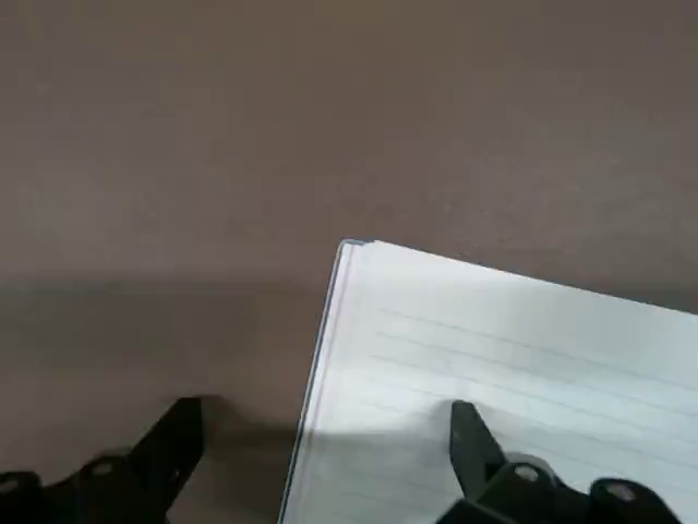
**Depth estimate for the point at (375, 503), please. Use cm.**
14.4

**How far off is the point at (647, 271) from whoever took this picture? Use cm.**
14.4

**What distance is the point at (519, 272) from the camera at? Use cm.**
14.6

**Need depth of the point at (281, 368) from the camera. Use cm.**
14.9

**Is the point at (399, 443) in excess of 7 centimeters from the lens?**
yes

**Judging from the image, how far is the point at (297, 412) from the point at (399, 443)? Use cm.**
3.7

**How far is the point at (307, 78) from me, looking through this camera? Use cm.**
14.8

